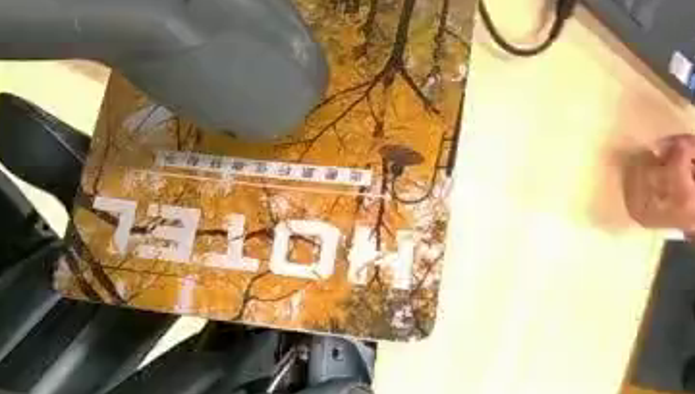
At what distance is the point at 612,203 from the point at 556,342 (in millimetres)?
110

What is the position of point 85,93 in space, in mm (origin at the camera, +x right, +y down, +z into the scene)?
(-110, -43, 347)

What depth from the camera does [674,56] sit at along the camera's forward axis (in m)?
0.612

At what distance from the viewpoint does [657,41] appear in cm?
59.5

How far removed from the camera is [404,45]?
0.122 meters

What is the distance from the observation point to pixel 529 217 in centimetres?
55.9

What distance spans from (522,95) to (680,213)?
14.5 centimetres

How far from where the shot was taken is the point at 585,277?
1.992ft

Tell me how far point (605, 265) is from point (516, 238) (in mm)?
108

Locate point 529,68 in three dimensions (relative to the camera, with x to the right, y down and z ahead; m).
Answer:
(0.115, -0.081, 0.540)

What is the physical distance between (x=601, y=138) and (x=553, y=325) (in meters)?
0.136

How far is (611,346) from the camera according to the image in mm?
639

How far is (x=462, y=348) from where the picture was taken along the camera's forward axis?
53.3 centimetres

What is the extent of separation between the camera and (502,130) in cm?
53.1
